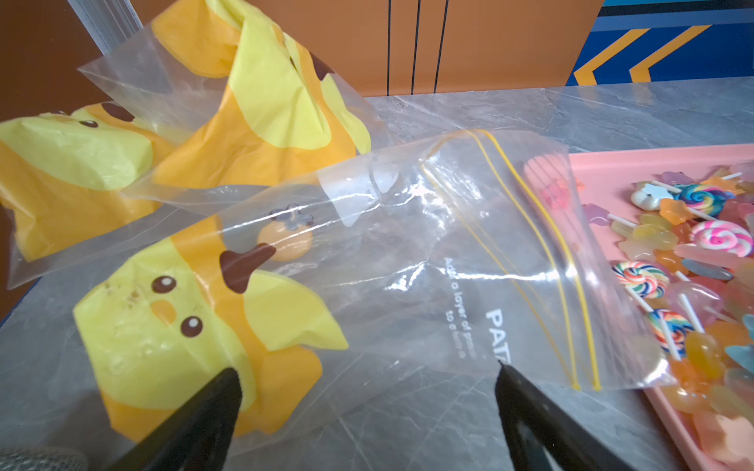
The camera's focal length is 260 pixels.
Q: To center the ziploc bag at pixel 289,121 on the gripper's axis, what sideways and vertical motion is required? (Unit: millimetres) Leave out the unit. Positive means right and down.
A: (-34, -76)
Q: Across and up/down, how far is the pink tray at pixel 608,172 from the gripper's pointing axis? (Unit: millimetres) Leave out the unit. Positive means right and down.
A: (+229, -22)
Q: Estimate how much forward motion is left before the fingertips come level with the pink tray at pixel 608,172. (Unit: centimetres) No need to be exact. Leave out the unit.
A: 19
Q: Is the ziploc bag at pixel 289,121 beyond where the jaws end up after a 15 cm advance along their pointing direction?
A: nope
